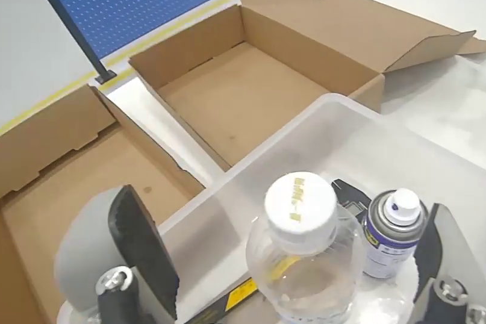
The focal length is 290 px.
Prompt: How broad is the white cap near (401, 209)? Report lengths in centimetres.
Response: 2.3 cm.

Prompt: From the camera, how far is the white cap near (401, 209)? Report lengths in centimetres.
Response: 18.4 cm.

